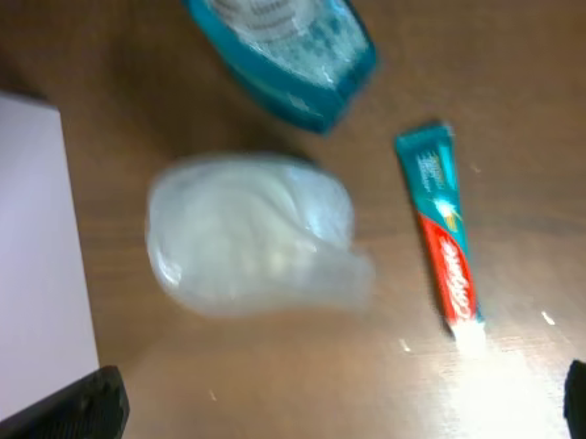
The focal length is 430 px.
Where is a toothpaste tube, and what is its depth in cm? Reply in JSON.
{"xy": [426, 143], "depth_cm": 25.9}
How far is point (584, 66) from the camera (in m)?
0.266
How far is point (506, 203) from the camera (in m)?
0.277
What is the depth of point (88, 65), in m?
0.250
